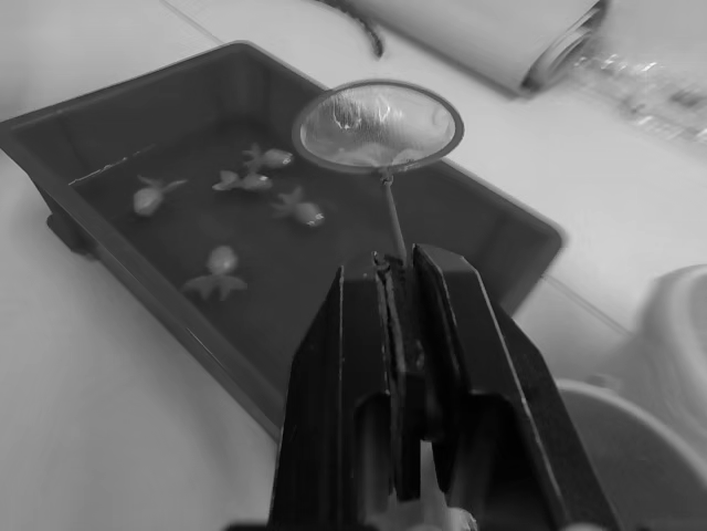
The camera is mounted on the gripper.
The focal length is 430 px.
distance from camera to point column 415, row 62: 52.1 cm
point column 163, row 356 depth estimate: 24.4 cm
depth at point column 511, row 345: 6.3 cm
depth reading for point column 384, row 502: 6.3 cm
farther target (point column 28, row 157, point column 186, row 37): Point column 186, row 37
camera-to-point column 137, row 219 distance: 28.8 cm
